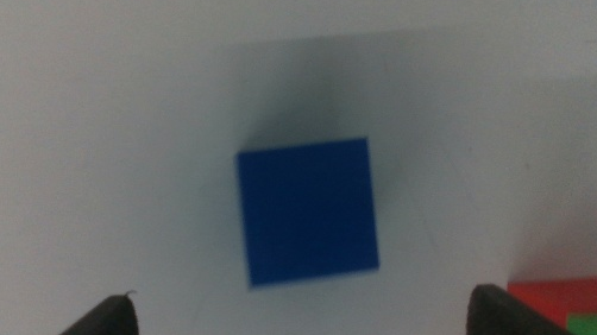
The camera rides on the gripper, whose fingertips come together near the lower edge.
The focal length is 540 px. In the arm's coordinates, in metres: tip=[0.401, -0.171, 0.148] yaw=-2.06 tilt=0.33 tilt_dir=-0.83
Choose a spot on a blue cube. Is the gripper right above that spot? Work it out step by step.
Blue cube: at (306, 210)
Spot straight below the gripper: (275, 256)
Gap right in the picture ~ 0.013 m
Gap up in the picture ~ 0.017 m
Picture right, in the arm's axes = (cos(yaw), sin(yaw)) = (cos(-2.06), sin(-2.06)) = (-0.470, -0.883)
Picture up, in the arm's axes = (-sin(yaw), cos(yaw)) = (0.883, -0.470)
Move = gap right * picture right + gap up * picture up = 0.013 * (-0.470, -0.883) + 0.017 * (0.883, -0.470) = (0.009, -0.019) m
Target = tip + move = (0.401, -0.171) + (0.009, -0.019) = (0.410, -0.190) m
Length of the move = sqrt(0.009**2 + (-0.019)**2) = 0.021 m
Lined up (within 0.02 m)? 0.021 >= 0.02, so no
